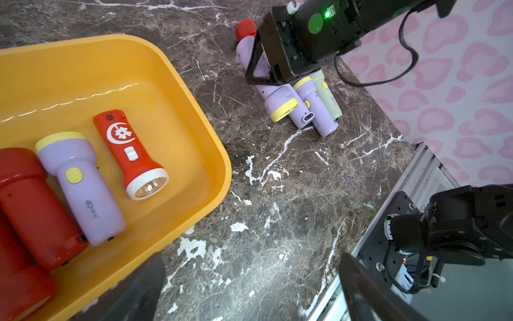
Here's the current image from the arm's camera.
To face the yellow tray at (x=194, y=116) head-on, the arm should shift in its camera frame up.
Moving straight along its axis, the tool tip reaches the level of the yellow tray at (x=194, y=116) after 0.17 m.
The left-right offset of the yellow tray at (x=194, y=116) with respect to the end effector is 0.07 m to the left.
